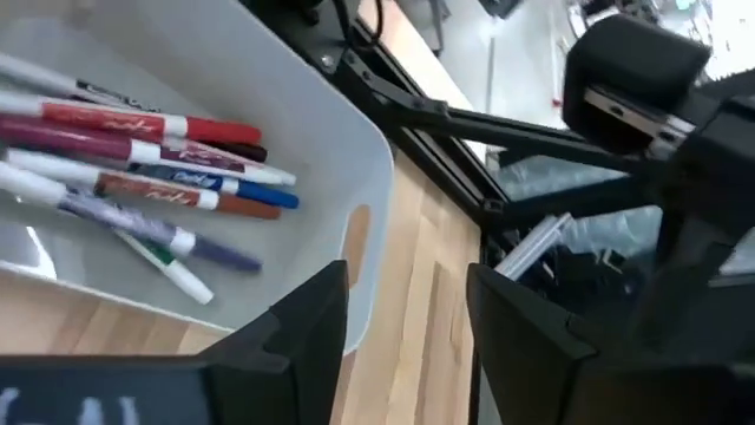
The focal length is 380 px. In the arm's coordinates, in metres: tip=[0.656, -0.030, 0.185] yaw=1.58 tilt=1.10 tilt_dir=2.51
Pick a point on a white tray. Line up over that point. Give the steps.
White tray: at (354, 177)
Where the gripper would land: (175, 337)
Offset right in the picture ~ 0.072 m
Offset up in the picture ~ 0.108 m
Picture right, in the arm's axes = (cos(yaw), sin(yaw)) = (cos(1.58), sin(1.58)) = (-0.009, 1.000)
Picture up, in the arm's axes = (-sin(yaw), cos(yaw)) = (-1.000, -0.009)
Move = offset right * picture right + offset up * picture up = 0.072 * (-0.009, 1.000) + 0.108 * (-1.000, -0.009) = (-0.109, 0.071) m
Target = tip + move = (0.656, -0.030) + (-0.109, 0.071) = (0.547, 0.041) m
Length of the move = sqrt((-0.109)**2 + 0.071**2) = 0.130 m
Lined up to begin with (within 0.02 m)? 0.130 >= 0.02, so no
